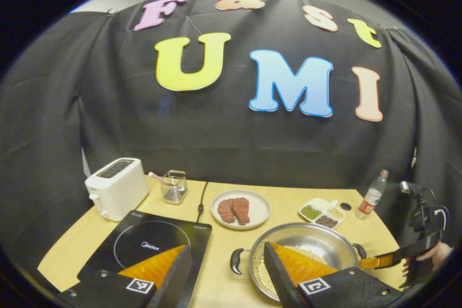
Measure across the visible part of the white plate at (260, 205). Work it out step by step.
Physical size ≈ 22.3 cm
Edge pixels: (211, 209), (270, 209)
Size in the image = 270 - 211 = 59 px
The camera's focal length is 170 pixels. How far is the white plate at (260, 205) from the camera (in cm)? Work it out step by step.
Distance from the camera = focal length * physical size / size in the image = 170 * 22.3 / 59 = 64.3 cm
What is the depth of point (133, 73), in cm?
63.2
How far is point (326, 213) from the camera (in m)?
0.550
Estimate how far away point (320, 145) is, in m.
0.691
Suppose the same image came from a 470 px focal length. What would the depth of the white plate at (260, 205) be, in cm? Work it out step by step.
Distance from the camera = focal length * physical size / size in the image = 470 * 22.3 / 59 = 177.6 cm
